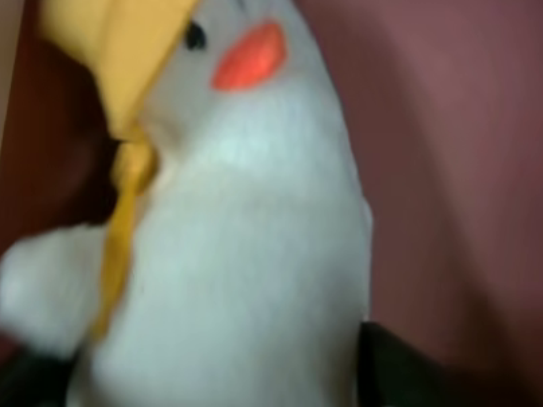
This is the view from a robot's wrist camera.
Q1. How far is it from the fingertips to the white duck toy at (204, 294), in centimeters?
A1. 2.4 cm away.

